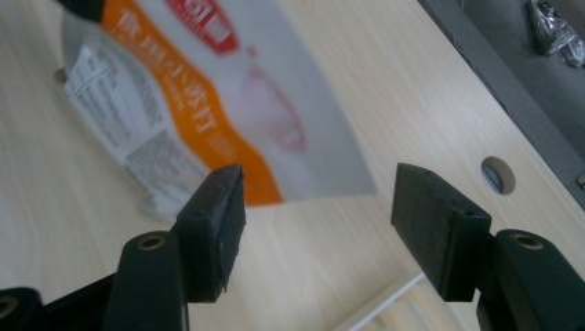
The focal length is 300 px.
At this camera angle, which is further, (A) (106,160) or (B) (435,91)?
(B) (435,91)

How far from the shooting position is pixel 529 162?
38.6cm

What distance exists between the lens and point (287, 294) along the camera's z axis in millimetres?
254

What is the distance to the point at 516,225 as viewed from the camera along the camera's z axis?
342 millimetres

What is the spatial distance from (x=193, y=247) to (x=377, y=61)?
37.5 centimetres

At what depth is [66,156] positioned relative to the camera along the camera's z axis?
0.829 feet

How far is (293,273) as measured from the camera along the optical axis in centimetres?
26.2

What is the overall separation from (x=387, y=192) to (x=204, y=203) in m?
0.271

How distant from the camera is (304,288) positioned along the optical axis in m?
0.259

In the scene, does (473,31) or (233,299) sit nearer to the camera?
(233,299)

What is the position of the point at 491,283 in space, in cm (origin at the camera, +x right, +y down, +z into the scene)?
(4.4, 2.6, 6.5)

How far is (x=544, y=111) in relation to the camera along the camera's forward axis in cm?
141.4

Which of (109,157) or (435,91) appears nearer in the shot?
(109,157)

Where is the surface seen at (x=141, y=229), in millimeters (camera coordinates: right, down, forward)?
(-124, 53, 245)

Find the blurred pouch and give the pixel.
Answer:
[228,90]

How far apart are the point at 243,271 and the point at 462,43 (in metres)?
1.649

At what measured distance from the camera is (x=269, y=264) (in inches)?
10.23

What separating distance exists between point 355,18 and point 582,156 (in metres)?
1.567
